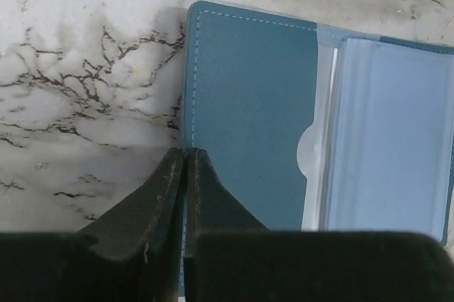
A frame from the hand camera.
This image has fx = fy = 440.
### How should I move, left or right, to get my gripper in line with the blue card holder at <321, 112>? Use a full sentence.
To center on the blue card holder at <321, 112>, the arm must translate right.

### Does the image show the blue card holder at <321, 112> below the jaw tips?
No.

